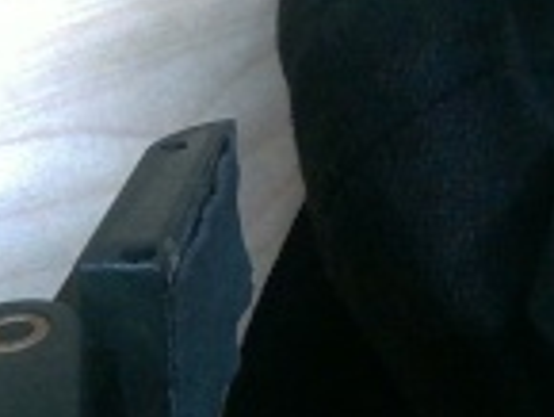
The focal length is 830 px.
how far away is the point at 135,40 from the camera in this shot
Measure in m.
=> 0.170 m
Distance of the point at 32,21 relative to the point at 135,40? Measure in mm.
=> 21 mm
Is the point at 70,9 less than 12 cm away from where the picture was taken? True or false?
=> false
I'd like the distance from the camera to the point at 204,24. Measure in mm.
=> 173 mm
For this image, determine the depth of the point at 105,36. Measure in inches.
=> 6.7 in
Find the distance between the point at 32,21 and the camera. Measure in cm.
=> 16.9 cm
